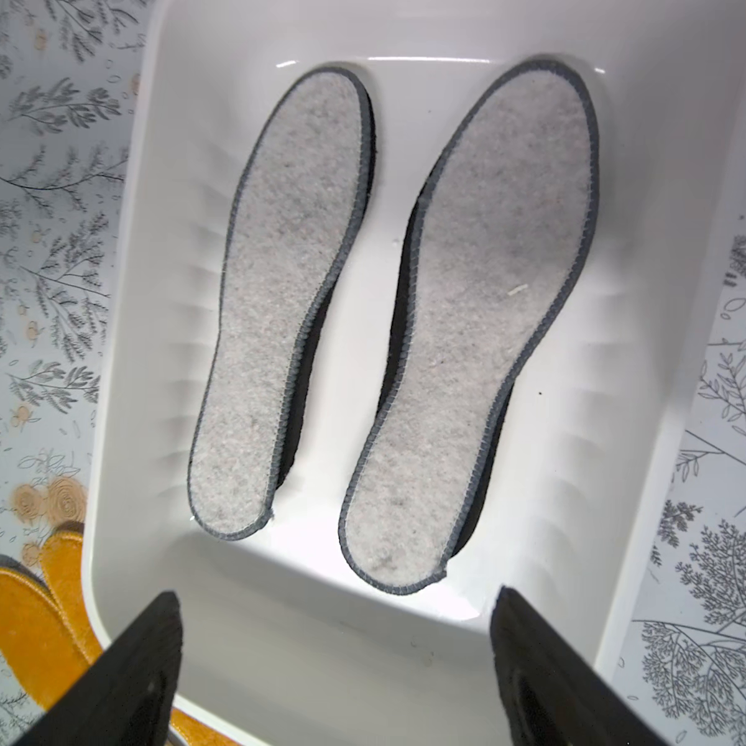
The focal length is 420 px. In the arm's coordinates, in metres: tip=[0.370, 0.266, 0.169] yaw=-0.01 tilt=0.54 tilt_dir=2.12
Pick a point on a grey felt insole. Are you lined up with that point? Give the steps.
Grey felt insole: at (498, 237)
Going straight down, the gripper lands at: (408, 477)
Gap right in the image: about 0.042 m
Gap up in the image: about 0.114 m
Image right, in the arm's axes = (cos(yaw), sin(yaw)) = (cos(-0.01), sin(-0.01)) = (1.000, -0.010)
Image up, in the arm's axes = (-sin(yaw), cos(yaw)) = (0.010, 1.000)
Move = gap right * image right + gap up * image up = 0.042 * (1.000, -0.010) + 0.114 * (0.010, 1.000) = (0.043, 0.114) m
Target = tip + move = (0.370, 0.266) + (0.043, 0.114) = (0.413, 0.380) m
Distance to move = sqrt(0.043^2 + 0.114^2) = 0.122 m
Lined up (within 0.02 m)? 0.122 >= 0.02, so no
